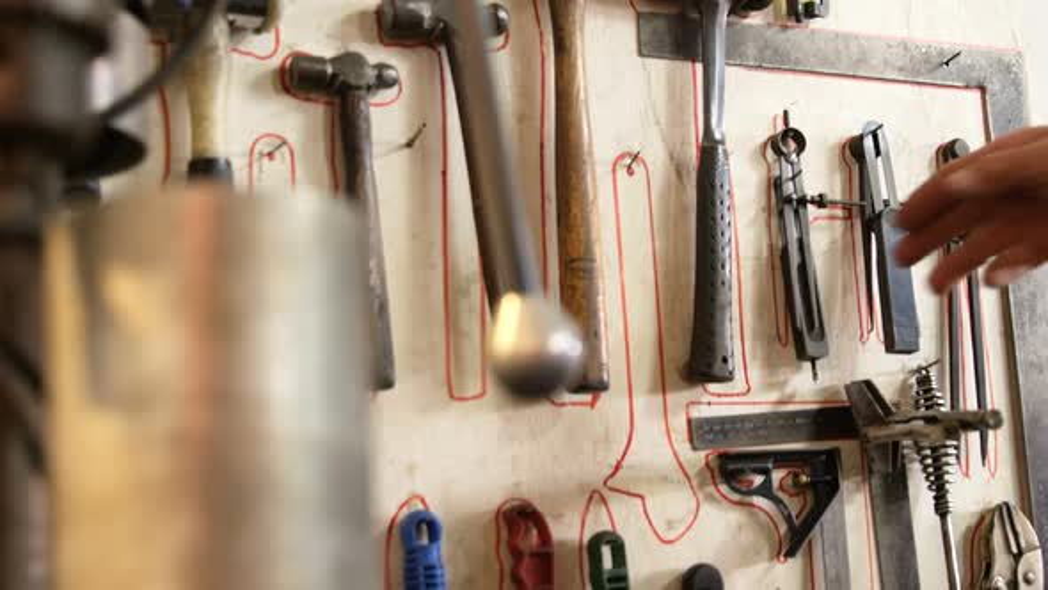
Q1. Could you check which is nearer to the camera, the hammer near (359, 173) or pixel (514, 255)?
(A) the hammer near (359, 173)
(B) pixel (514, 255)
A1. B

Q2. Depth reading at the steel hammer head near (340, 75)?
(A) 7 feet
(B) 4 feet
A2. B

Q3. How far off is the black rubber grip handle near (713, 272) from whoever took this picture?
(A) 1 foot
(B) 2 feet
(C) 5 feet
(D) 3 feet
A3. C

